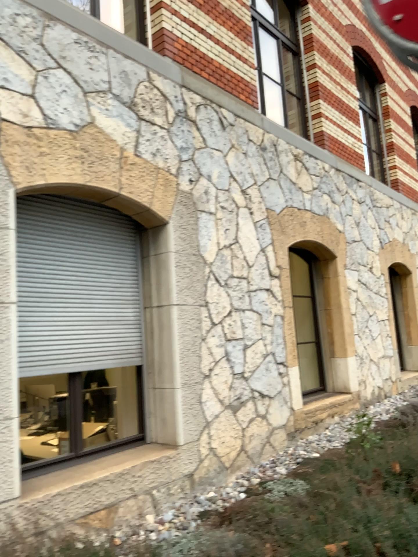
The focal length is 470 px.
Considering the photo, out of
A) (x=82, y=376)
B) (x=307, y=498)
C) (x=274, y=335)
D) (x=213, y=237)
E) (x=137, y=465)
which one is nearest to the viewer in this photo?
(x=307, y=498)

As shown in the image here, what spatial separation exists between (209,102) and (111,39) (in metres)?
1.23

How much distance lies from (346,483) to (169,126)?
10.2 ft

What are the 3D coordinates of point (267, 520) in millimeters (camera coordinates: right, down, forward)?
(354, 1466, 2762)

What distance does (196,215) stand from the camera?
421 cm

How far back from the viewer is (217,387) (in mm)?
4078

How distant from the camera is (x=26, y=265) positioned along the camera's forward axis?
3.14 m

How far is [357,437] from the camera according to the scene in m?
3.66

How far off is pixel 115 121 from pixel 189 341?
1.84 m

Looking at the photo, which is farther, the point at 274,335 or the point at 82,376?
the point at 274,335

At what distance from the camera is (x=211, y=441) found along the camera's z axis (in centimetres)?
392

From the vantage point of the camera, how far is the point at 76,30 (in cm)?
341

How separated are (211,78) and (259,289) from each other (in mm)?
2194

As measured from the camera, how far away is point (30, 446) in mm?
3225

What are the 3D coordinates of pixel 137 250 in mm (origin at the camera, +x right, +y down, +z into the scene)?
(-616, -193, 4055)

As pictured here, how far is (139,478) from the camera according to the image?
327 cm

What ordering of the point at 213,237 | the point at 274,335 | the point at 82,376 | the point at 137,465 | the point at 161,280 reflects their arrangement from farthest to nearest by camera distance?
1. the point at 274,335
2. the point at 213,237
3. the point at 161,280
4. the point at 82,376
5. the point at 137,465

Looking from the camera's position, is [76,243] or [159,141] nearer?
[76,243]

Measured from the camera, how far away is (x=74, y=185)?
10.6 ft

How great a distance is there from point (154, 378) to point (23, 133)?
2.13m

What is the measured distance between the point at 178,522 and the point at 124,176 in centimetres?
244

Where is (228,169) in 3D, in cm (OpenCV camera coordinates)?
(21, -103, 469)

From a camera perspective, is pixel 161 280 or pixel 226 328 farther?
pixel 226 328
